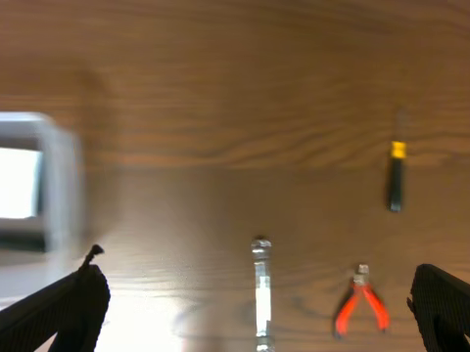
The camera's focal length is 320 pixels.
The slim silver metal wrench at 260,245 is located 341 mm from the end effector's fingertips.
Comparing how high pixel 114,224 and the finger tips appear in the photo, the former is higher.
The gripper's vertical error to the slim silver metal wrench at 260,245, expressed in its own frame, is 195 mm down.
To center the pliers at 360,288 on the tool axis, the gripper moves 147 mm right and 264 mm down.
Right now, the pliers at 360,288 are 406 mm from the gripper tips.
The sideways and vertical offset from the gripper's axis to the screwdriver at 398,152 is 198 mm right and 86 mm down.
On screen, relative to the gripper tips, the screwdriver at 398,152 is higher.
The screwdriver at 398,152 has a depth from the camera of 449 mm.
